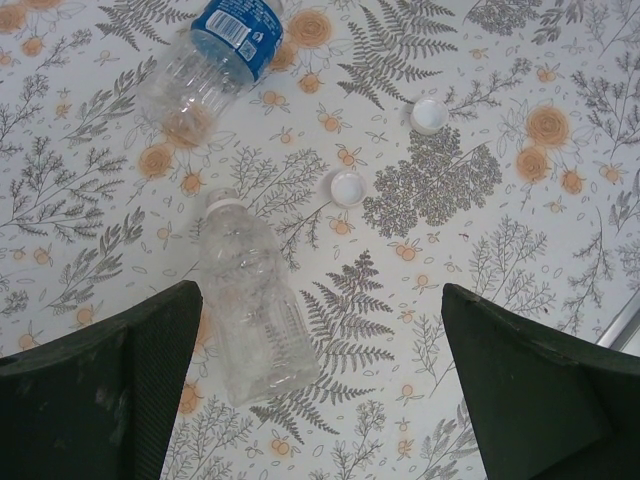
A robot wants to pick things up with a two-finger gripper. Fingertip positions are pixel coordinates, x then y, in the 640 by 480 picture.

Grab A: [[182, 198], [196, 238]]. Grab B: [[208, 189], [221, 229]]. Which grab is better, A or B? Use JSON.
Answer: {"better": "B", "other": "misses"}

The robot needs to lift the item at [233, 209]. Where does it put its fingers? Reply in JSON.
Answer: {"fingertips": [[216, 181], [231, 232]]}

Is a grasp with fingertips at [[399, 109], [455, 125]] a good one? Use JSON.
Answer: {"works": true}

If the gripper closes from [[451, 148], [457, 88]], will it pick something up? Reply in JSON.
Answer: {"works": false, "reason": "slips"}

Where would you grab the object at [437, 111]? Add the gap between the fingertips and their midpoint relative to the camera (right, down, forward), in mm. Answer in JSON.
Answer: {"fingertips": [[402, 102], [453, 133]], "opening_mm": 53, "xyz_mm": [100, -110, 350]}

